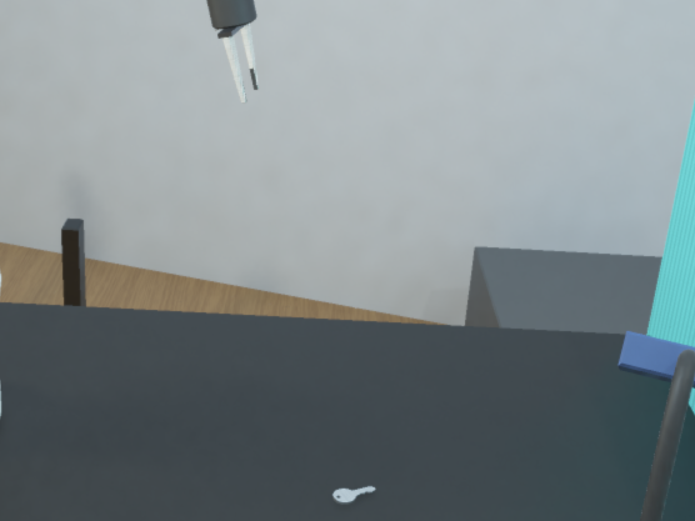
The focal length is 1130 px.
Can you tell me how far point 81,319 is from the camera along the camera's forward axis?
1.312 m

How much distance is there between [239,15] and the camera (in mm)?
1299

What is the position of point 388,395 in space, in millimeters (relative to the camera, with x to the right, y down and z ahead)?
(43, 144, 1204)

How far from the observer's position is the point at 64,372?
120.0cm

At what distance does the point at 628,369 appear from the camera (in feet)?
2.562

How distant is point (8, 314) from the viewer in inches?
51.60

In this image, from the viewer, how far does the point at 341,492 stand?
3.397 feet

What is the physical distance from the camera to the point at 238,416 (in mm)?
1146

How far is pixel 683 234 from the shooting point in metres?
1.278

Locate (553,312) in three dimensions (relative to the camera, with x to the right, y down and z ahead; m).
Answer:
(0.462, 0.118, 2.531)

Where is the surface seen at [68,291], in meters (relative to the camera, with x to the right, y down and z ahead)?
(-0.618, 0.069, 2.506)

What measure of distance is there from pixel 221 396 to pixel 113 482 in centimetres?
18.0

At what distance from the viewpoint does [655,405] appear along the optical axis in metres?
1.223
